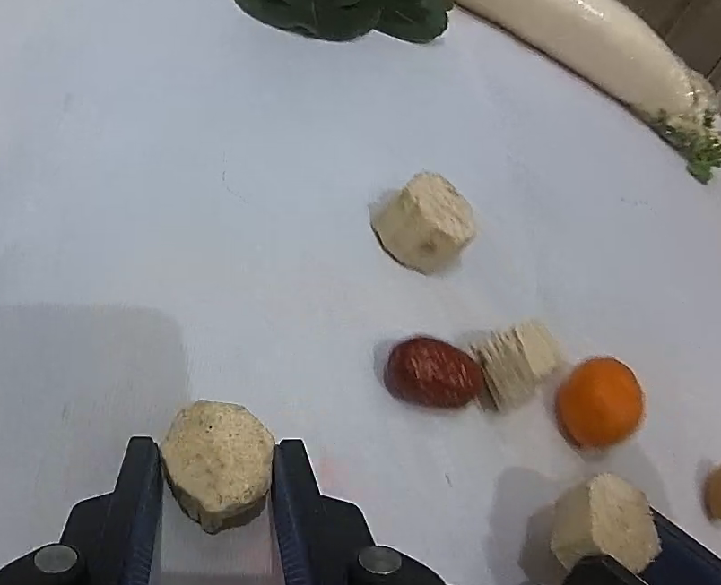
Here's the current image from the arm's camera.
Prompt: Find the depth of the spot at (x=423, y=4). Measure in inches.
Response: 11.5in

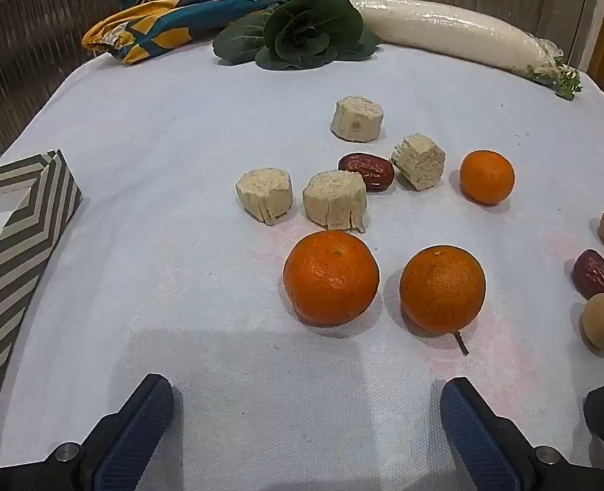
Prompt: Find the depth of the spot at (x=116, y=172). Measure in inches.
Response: 7.9in

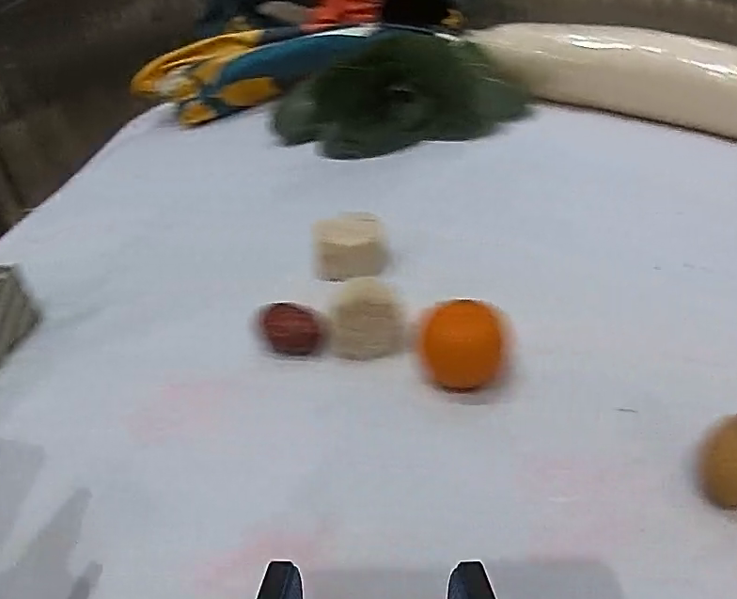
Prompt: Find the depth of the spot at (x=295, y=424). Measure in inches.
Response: 7.8in

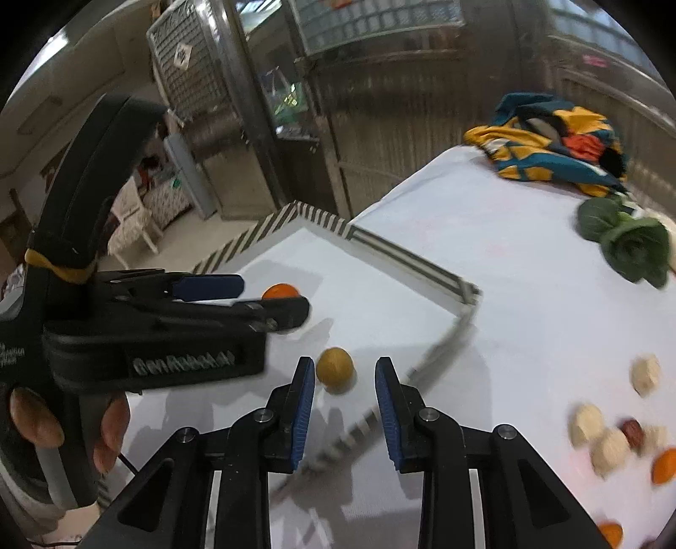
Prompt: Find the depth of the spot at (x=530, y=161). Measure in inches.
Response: 10.4in

